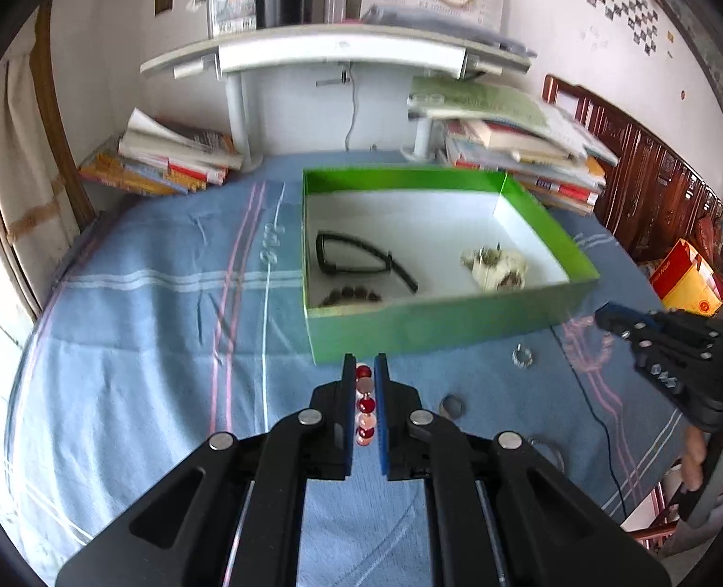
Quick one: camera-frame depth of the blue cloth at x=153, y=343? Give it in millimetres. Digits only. 224
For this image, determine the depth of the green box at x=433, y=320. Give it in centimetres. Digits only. 20.1
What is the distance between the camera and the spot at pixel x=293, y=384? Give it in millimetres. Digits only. 218
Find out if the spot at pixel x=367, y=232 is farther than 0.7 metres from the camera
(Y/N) N
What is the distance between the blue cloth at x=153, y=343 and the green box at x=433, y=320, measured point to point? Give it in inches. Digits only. 10.1
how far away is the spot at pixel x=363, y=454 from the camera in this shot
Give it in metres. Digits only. 0.185
